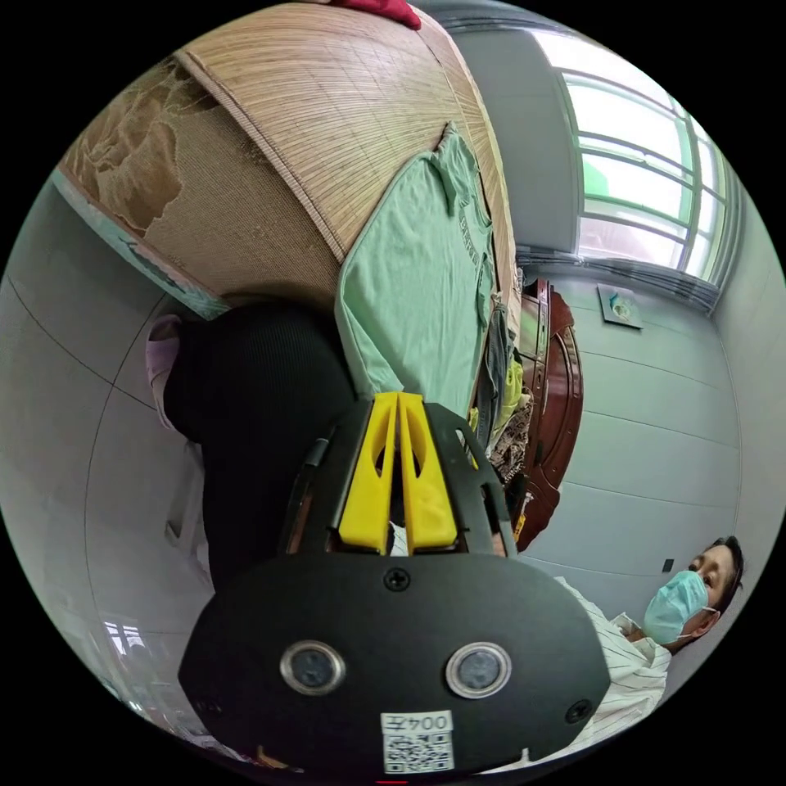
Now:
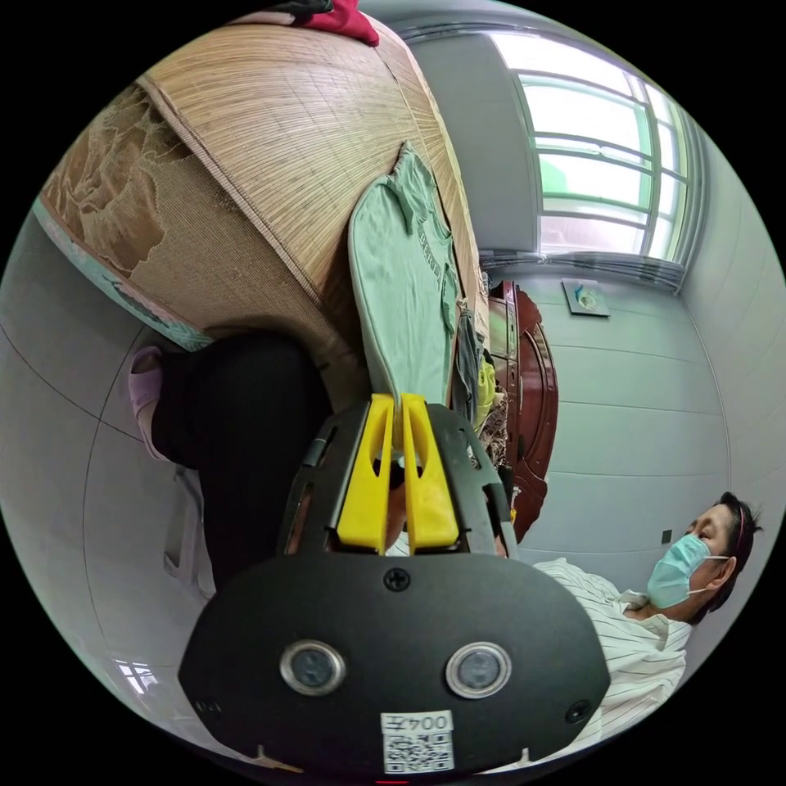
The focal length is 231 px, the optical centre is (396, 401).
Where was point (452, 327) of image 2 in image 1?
[485, 320]
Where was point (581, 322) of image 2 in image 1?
[613, 332]
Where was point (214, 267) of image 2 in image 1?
[234, 224]
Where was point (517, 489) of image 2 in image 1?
[530, 495]
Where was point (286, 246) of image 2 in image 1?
[318, 205]
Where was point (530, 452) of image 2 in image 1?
[547, 459]
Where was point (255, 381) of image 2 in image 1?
[270, 354]
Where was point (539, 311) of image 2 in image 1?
[572, 315]
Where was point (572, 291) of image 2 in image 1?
[607, 299]
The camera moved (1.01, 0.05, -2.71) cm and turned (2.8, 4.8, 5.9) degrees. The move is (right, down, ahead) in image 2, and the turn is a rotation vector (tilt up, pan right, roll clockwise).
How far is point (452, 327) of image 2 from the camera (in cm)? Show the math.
In image 1: (485, 320)
Lens distortion: small
Corrected for the turn = (485, 320) rotated by (-2.8, -4.8, -5.9) degrees = (454, 327)
Disparity in x = 454 − 452 = 2 px, too small to triangulate
Estimated depth ≈ 67.5 cm
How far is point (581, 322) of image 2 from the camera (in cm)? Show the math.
In image 1: (613, 332)
Lens distortion: too large to triangulate
Estimated depth ≈ 166.1 cm
